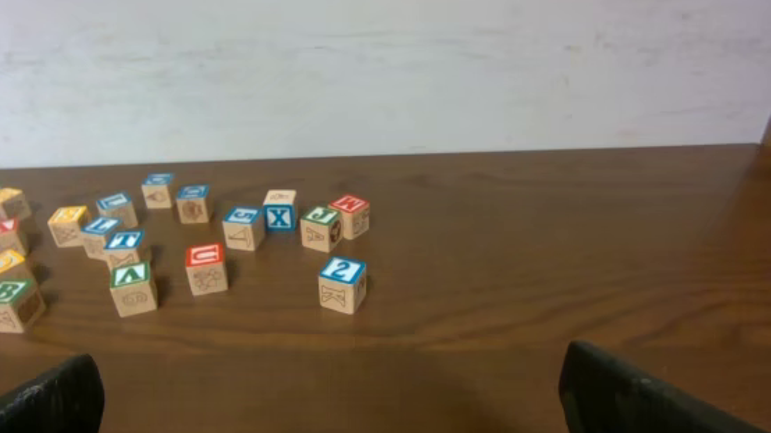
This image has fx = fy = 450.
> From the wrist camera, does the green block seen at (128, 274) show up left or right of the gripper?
left
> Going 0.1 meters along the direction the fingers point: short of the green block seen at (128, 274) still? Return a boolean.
true
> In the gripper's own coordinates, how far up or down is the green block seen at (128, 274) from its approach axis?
down 0.113 meters
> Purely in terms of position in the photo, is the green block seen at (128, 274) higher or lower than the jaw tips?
higher
